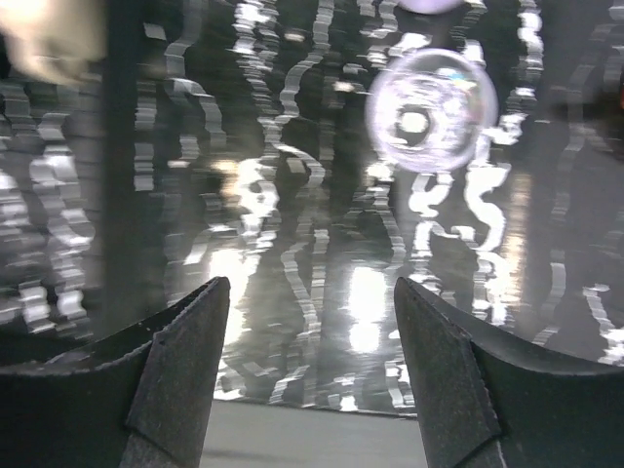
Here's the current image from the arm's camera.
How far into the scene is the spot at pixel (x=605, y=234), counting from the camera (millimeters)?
274 millimeters.
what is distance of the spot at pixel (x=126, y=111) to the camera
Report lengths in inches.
11.4 inches.
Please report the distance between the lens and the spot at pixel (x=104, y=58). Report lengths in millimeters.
283 millimeters.
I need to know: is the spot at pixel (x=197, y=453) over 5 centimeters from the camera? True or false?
True.
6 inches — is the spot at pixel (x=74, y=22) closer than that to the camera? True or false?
False.
